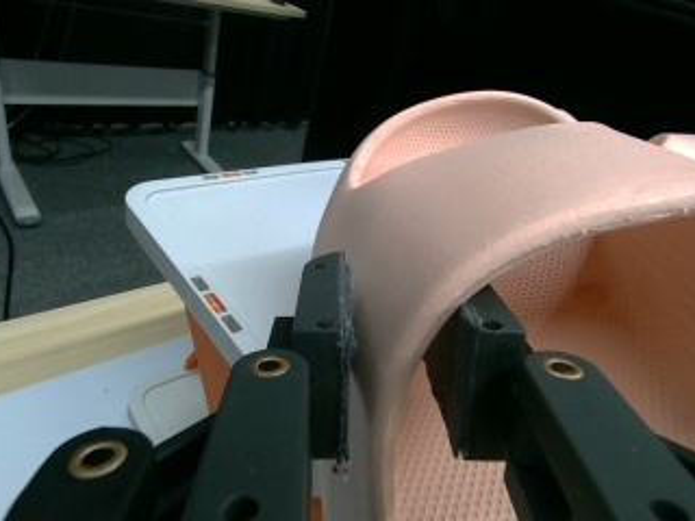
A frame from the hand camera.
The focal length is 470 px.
Q: How do the point at [483, 448] and the point at [140, 294] compare, which is closer to the camera?
A: point at [483, 448]
Q: how much farther is the point at [465, 148] compared to the point at [392, 413]
Measure in centimeters.
A: 3.2
Q: please estimate depth for the point at [372, 270]
Measure in centimeters.
A: 9.6
Q: If you stretched a string from the point at [483, 448] straight to the point at [140, 294], how long would it be (centimeters)?
A: 43.5
Q: How far away from the viewer does the point at [305, 359] sit (centimeters)?
A: 7.1
Q: What's the range from the camera to the point at [457, 202] (centimeters)?
A: 9.1
